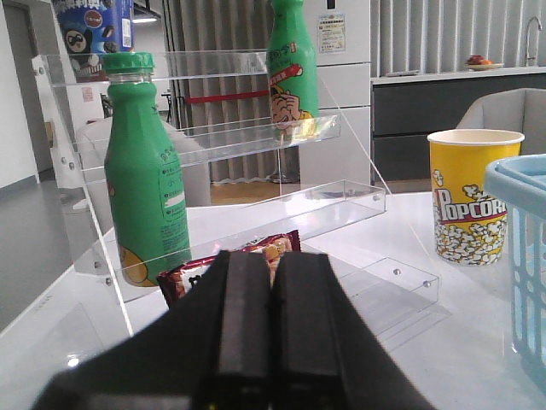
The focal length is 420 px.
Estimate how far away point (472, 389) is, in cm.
37.1
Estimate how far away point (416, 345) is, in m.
0.435
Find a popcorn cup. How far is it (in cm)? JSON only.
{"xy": [471, 192], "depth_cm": 55.6}
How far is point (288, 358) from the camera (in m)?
0.068
